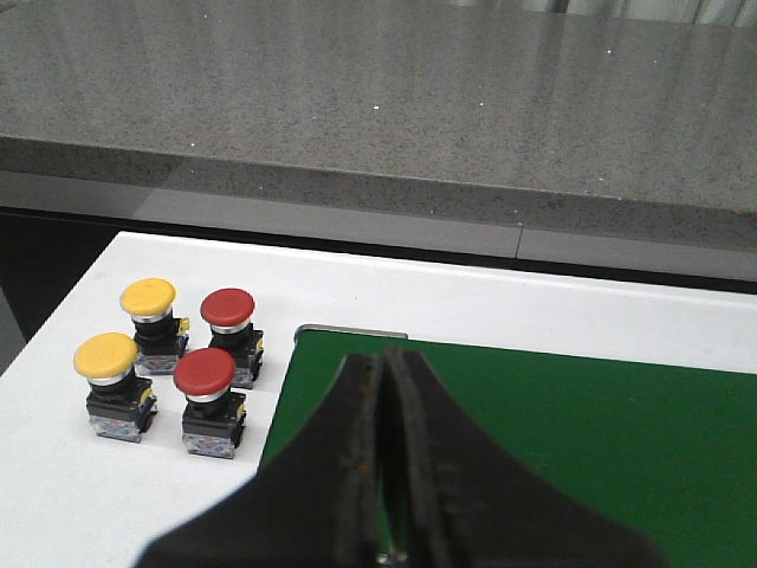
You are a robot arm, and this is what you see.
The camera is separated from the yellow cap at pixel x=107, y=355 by 0.374m.
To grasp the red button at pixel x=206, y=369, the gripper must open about 0.037m.
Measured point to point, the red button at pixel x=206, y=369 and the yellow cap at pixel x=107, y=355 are 0.066m apart.
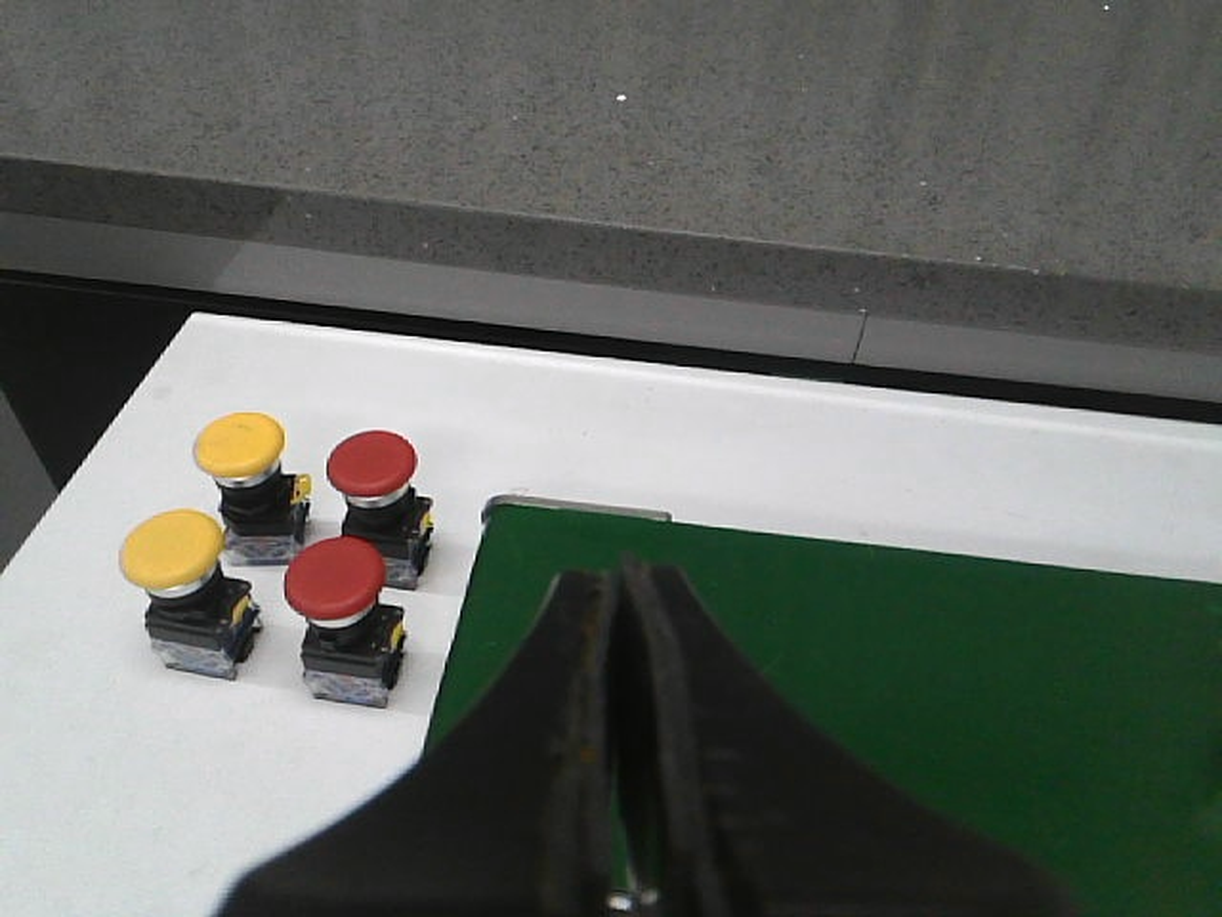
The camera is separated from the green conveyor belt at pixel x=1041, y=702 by 0.339m.
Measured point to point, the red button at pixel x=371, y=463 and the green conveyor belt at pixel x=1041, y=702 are 0.278m apart.
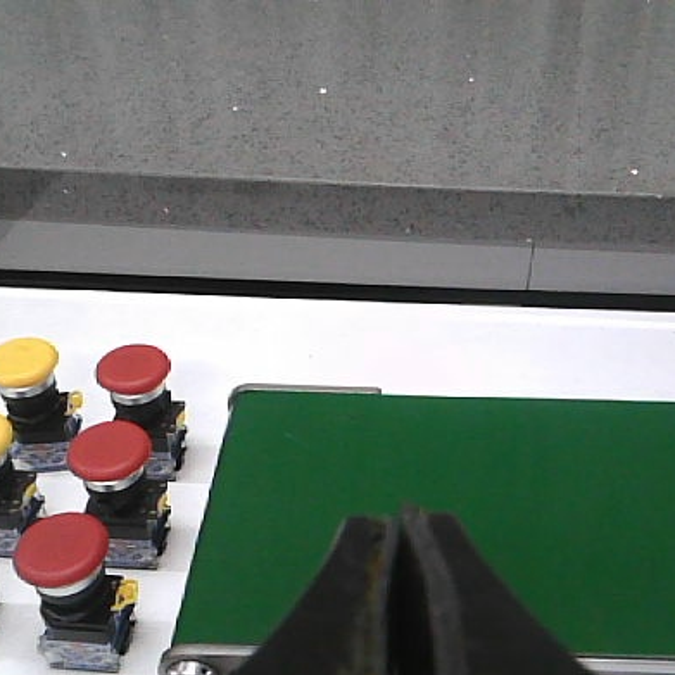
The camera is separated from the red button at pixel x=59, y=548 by 0.356m.
